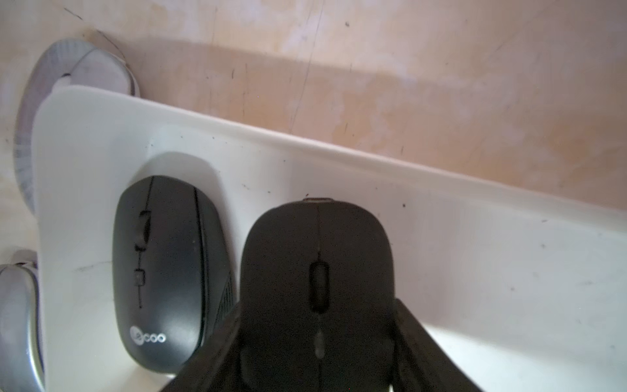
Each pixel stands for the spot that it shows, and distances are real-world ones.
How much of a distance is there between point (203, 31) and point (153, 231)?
94 mm

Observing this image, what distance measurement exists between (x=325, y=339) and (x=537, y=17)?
0.432 feet

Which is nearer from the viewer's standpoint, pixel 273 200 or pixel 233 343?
pixel 233 343

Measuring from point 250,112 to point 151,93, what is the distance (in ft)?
0.197

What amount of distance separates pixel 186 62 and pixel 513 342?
201 millimetres

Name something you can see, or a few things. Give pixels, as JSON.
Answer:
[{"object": "mouse", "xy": [306, 237]}]

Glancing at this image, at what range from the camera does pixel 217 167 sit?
115mm

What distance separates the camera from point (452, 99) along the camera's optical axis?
0.302ft

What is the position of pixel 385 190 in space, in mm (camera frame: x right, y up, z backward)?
(32, 1, -100)

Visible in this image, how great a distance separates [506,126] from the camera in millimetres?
89

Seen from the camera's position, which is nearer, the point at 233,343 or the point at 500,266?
the point at 233,343

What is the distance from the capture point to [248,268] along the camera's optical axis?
71 mm

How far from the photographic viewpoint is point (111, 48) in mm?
122

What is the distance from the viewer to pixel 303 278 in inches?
2.73

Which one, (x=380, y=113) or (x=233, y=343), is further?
(x=380, y=113)

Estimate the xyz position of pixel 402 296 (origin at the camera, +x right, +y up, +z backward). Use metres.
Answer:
(0.042, -0.046, -0.105)

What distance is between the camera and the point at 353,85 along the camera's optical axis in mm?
99

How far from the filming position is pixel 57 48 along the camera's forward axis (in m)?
0.113
